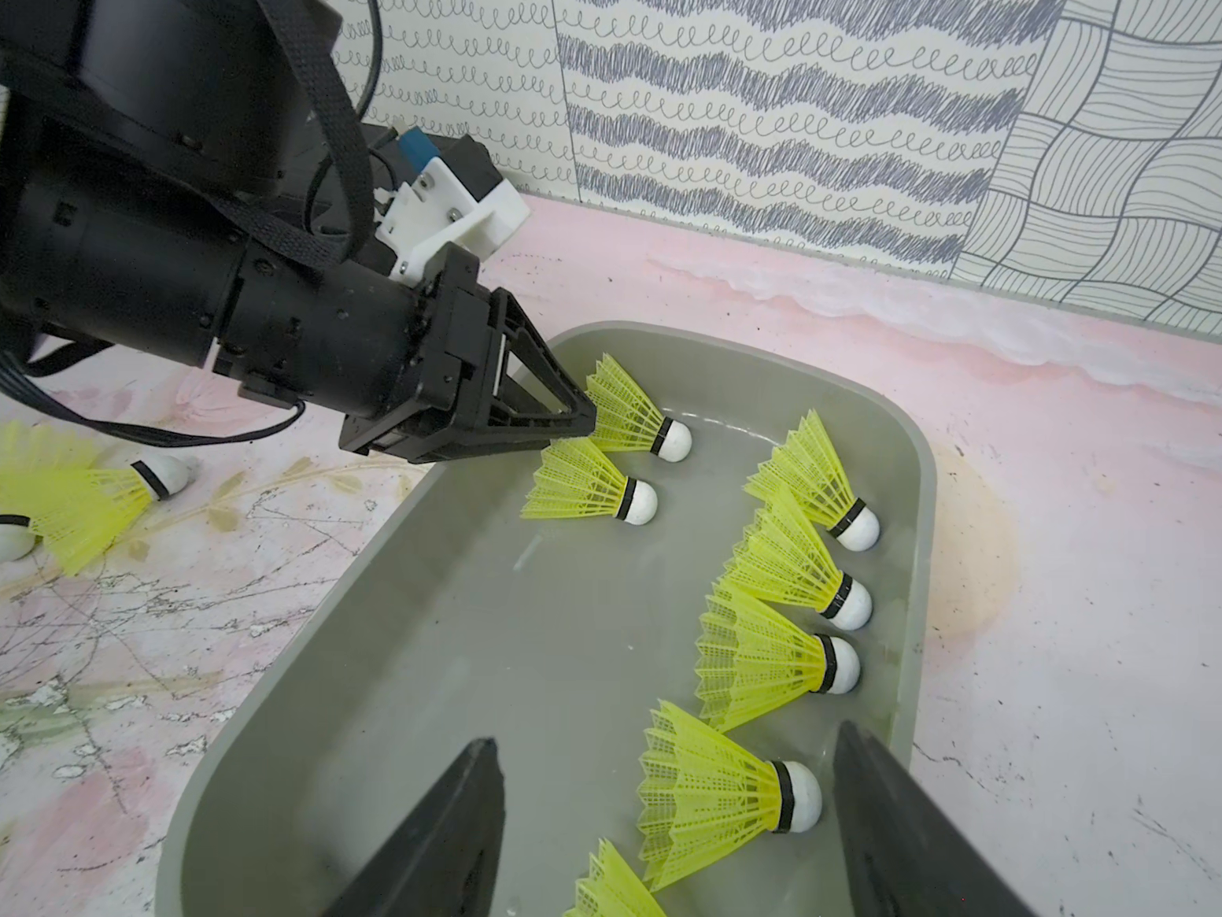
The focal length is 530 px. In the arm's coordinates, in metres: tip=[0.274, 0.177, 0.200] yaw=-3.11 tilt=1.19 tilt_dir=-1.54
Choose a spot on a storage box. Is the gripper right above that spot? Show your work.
Storage box: at (924, 524)
Going straight down, the gripper lands at: (670, 869)
Gap right in the image ≈ 0.127 m
Gap up in the image ≈ 0.129 m
Image right, in the arm's axes = (cos(yaw), sin(yaw)) = (cos(-3.11), sin(-3.11)) = (-1.000, -0.032)
Image up, in the arm's axes = (-sin(yaw), cos(yaw)) = (0.032, -1.000)
Move = gap right * image right + gap up * image up = 0.127 * (-1.000, -0.032) + 0.129 * (0.032, -1.000) = (-0.123, -0.133) m
New position = tip + move = (0.274, 0.177) + (-0.123, -0.133) = (0.151, 0.044) m
Length of the move = sqrt((-0.123)^2 + (-0.133)^2) = 0.181 m
Lined up (within 0.02 m)? 0.181 >= 0.02, so no
